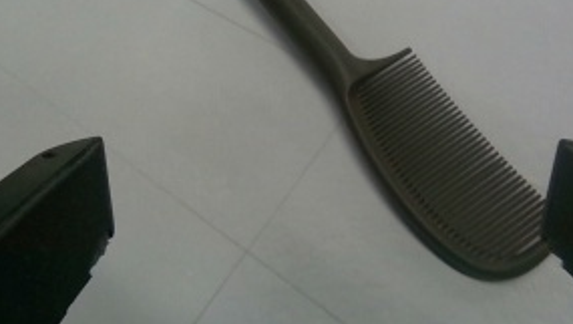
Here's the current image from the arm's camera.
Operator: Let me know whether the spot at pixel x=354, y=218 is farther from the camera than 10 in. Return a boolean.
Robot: False
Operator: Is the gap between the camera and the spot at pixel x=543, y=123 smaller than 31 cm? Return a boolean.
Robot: True
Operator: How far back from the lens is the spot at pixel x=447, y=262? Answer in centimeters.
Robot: 18.2 cm
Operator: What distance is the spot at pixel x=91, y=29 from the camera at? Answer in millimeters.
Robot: 240 mm
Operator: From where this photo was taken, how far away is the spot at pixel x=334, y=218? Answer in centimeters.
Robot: 19.2 cm
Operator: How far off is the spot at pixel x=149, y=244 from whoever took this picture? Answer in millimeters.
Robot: 196 mm
